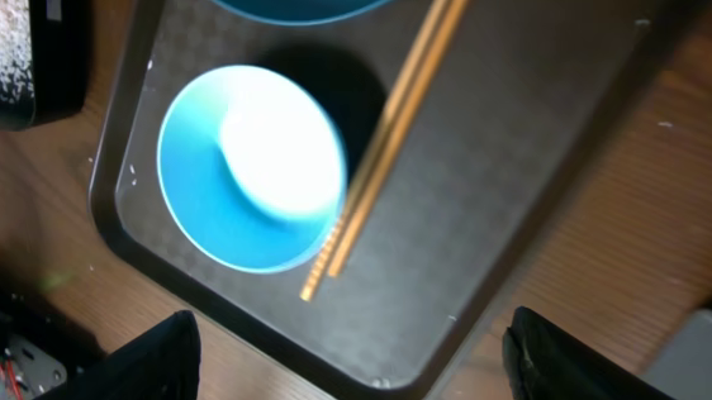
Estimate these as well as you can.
depth from camera for the spot at pixel column 487, row 166 around 9.5 inches
Can you tell if the spot at pixel column 670, row 52 is closer to the camera than the spot at pixel column 117, row 148? Reply YES or NO. YES
Please compare the spot at pixel column 596, row 393 and the spot at pixel column 256, row 299 and say which is nearer to the camera. the spot at pixel column 596, row 393
Determine whether the spot at pixel column 513, row 222 is positioned at a distance of less than 16 inches from the camera. Reply YES or NO. YES
What's the distance from my viewpoint to the spot at pixel column 9, row 189? around 14.2 inches
The spot at pixel column 256, row 299 from the spot at pixel column 596, row 393, distance? around 10.7 inches
